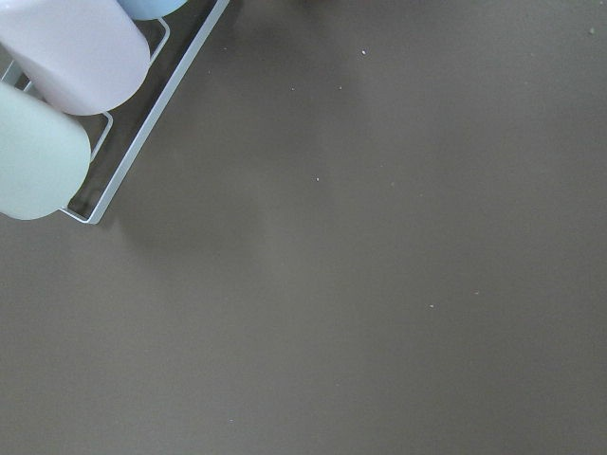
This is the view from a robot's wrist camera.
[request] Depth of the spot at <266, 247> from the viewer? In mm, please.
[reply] 353 millimeters
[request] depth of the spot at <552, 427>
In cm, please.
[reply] 32.9 centimeters
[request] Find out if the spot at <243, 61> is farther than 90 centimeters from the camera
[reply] No
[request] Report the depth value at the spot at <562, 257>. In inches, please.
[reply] 13.3 inches
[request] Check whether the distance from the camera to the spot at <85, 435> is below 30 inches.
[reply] Yes
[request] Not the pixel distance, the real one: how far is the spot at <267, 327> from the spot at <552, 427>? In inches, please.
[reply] 8.9 inches
